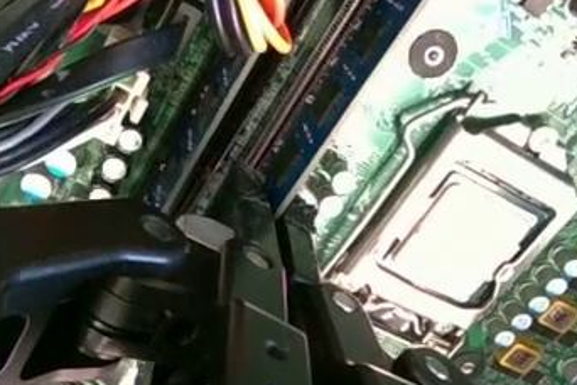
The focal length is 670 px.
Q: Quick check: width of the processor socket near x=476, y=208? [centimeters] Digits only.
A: 5.5
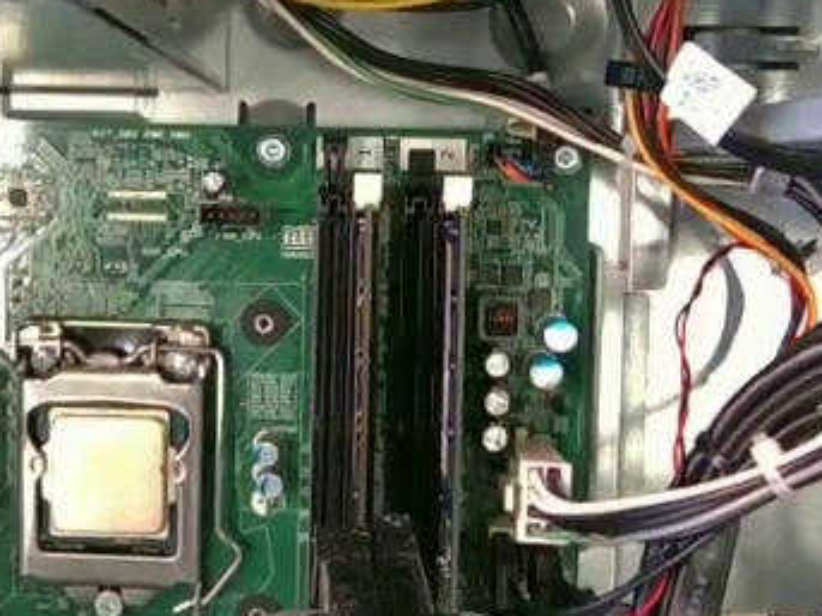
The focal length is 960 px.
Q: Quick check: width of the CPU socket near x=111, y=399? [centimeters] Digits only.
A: 4.5
